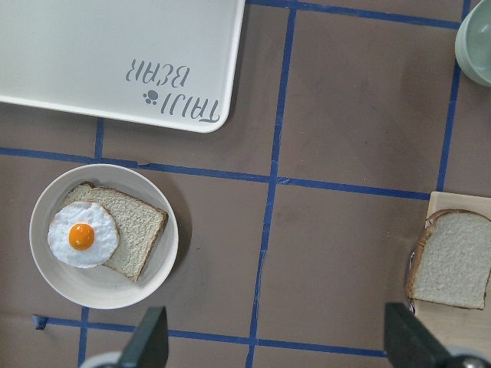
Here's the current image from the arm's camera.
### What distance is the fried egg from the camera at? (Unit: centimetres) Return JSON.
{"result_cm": 47.4}

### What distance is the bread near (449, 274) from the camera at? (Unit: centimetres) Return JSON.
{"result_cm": 50.4}

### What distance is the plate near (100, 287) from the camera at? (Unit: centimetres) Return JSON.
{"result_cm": 50.8}

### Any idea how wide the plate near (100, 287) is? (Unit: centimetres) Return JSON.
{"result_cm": 19.9}

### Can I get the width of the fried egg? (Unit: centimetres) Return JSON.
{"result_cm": 9.6}

